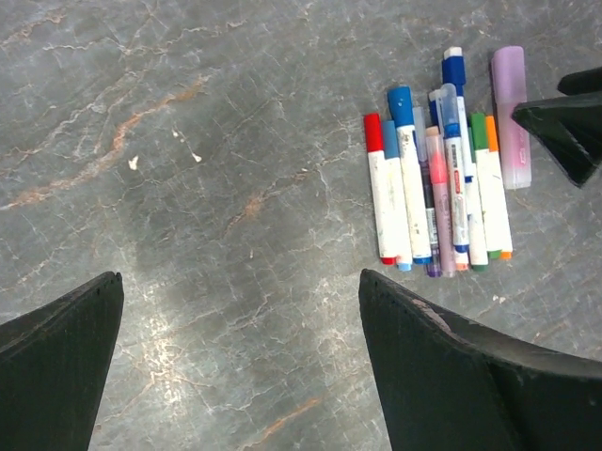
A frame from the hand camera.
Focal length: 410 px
left/right shift for the pink pen seen at (438, 173) (inches) = 6.2 to the right
remaining stroke from the fingertips to the pink pen seen at (438, 173) (inches) = 6.2
